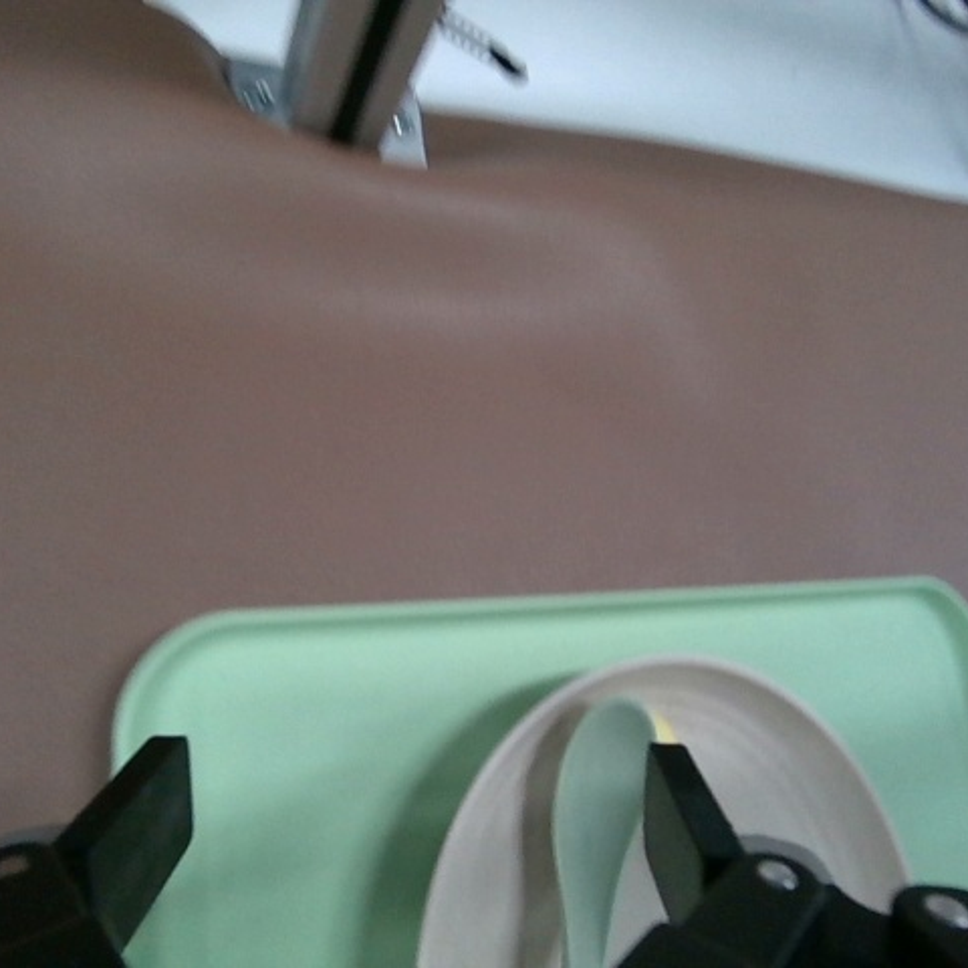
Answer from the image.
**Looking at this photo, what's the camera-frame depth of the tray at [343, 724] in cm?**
24.3cm

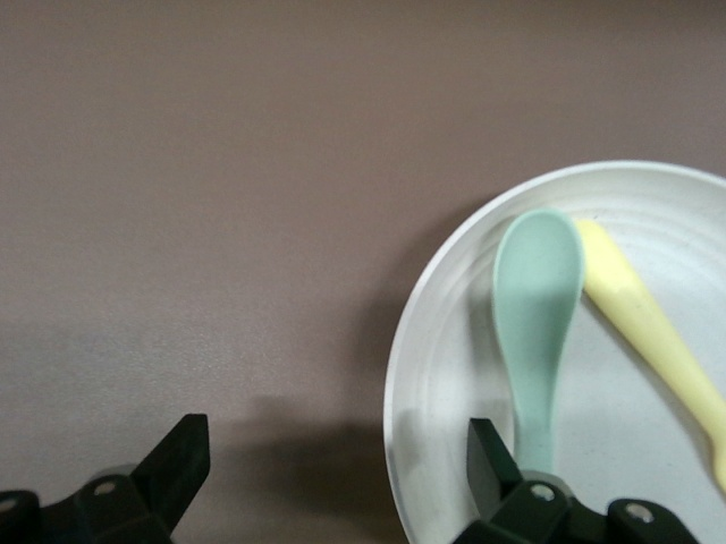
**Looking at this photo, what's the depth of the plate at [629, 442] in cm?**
18.4cm

